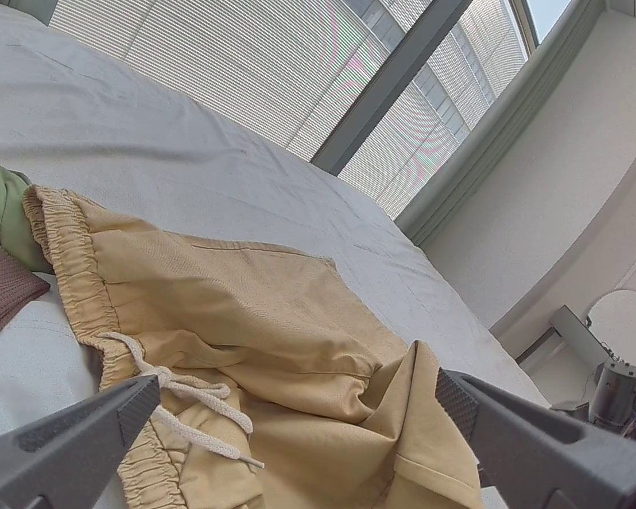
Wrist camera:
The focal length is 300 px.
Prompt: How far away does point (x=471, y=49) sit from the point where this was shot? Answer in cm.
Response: Around 131.6 cm.

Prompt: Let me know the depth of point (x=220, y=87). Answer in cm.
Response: It's roughly 99.4 cm from the lens.

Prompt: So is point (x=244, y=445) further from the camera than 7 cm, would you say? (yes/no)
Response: Yes

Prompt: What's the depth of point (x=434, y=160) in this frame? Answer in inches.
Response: About 70.1 in from the camera.

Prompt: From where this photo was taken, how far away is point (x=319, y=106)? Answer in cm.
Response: Looks like 125.1 cm.

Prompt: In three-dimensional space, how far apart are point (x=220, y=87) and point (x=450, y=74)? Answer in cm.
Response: The distance is about 121.3 cm.

